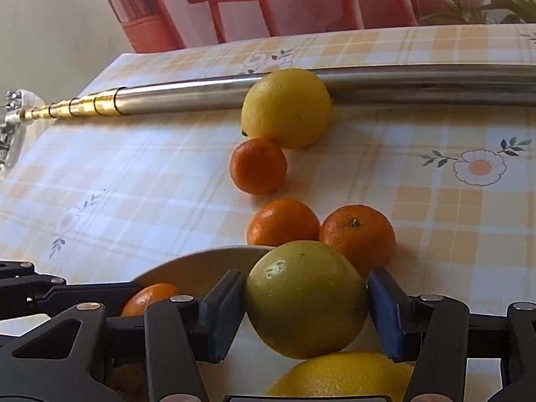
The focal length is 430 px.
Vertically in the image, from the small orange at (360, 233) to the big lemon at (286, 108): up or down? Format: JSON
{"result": "up"}

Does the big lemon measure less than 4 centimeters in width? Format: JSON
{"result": false}

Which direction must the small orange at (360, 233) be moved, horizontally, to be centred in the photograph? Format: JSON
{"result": "left"}

